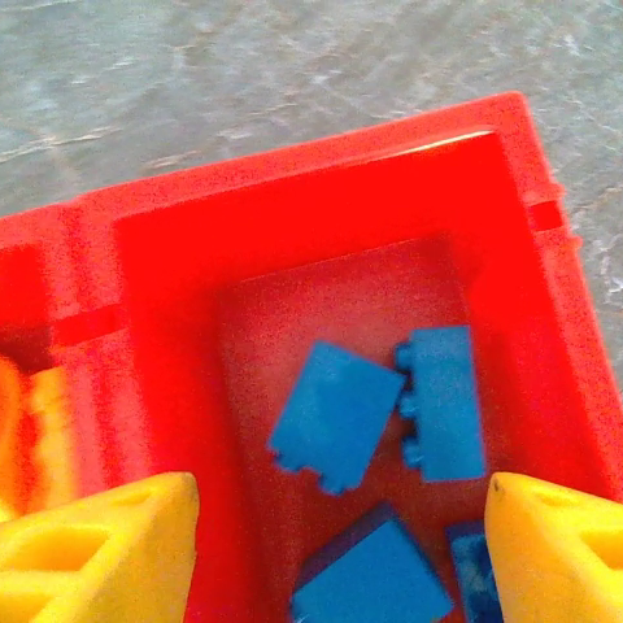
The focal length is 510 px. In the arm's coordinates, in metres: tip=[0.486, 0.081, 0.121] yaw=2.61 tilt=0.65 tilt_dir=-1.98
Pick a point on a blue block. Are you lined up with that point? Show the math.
Blue block: at (329, 428)
Spot straight below the gripper: (361, 461)
Error right in the image ≈ -0.011 m
Error up in the image ≈ 0.010 m
Image right, in the arm's axes = (cos(yaw), sin(yaw)) = (cos(2.61), sin(2.61)) = (-0.862, 0.507)
Image up, in the arm's axes = (-sin(yaw), cos(yaw)) = (-0.507, -0.862)
Move = error right × image right + error up × image up = -0.011 × (-0.862, 0.507) + 0.010 × (-0.507, -0.862) = (0.004, -0.014) m
New position = tip + move = (0.486, 0.081) + (0.004, -0.014) = (0.490, 0.067) m
Distance to move = √(0.004² + (-0.014)²) = 0.015 m
Lined up (within 0.02 m)? 0.015 < 0.02, so yes
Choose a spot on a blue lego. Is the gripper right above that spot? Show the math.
Blue lego: at (371, 574)
Spot straight below the gripper: (361, 461)
Error right in the image ≈ 0.002 m
Error up in the image ≈ -0.033 m
Image right, in the arm's axes = (cos(yaw), sin(yaw)) = (cos(2.61), sin(2.61)) = (-0.862, 0.507)
Image up, in the arm's axes = (-sin(yaw), cos(yaw)) = (-0.507, -0.862)
Move = error right × image right + error up × image up = 0.002 × (-0.862, 0.507) + (-0.033) × (-0.507, -0.862) = (0.015, 0.029) m
New position = tip + move = (0.486, 0.081) + (0.015, 0.029) = (0.501, 0.110) m
Distance to move = √(0.015² + 0.029²) = 0.033 m
Lined up (within 0.02 m)? 0.033 ≥ 0.02, so no
